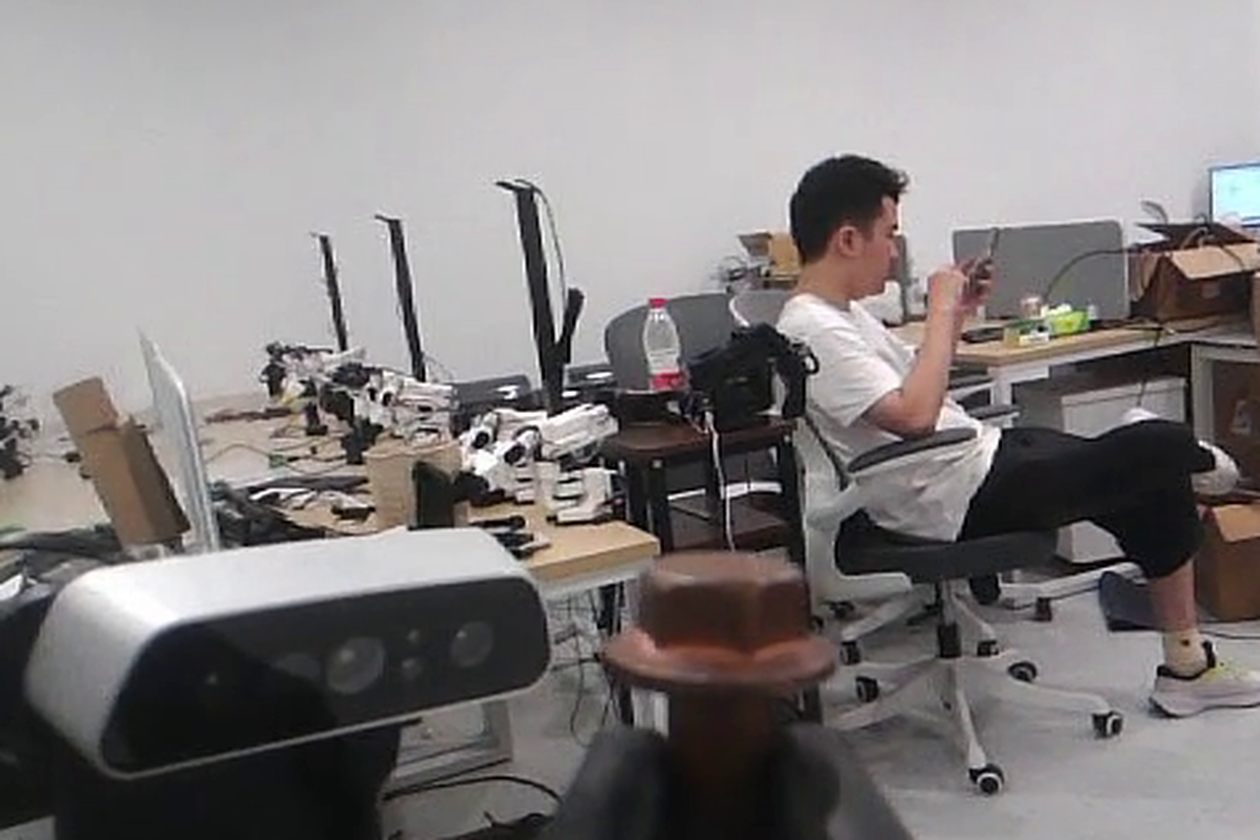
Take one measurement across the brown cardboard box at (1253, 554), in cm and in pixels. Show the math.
Real size ~ 28.4 cm
Edge pixels: (1253, 505), (1253, 616)
Apparent size = 616 - 505 = 111 px
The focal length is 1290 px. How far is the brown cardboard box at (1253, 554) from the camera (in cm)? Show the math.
Distance = focal length * real size / apparent size = 1290 * 28.4 / 111 = 330.1 cm
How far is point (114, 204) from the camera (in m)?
4.106
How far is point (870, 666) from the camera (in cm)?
321.2
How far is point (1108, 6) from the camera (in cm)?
529.3
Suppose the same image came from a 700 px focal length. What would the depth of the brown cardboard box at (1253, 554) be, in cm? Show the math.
Distance = focal length * real size / apparent size = 700 * 28.4 / 111 = 179.1 cm
